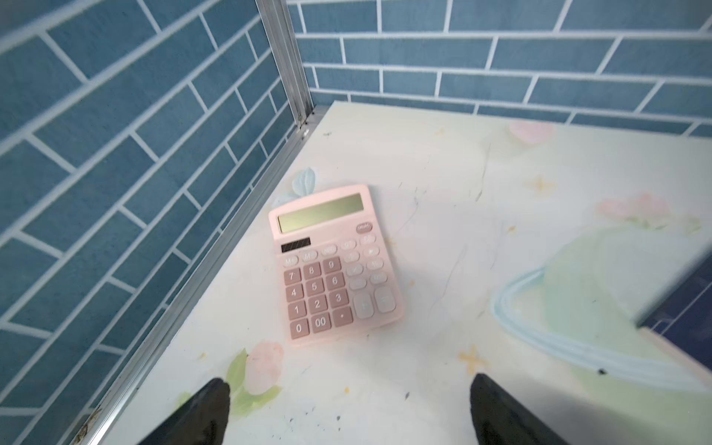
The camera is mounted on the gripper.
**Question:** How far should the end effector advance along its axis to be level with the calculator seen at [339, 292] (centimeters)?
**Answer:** Around 12.7 cm.

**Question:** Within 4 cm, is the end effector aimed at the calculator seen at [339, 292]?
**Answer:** No.

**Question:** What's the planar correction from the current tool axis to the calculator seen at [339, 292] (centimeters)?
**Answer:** 1.0 cm left, 6.7 cm down.

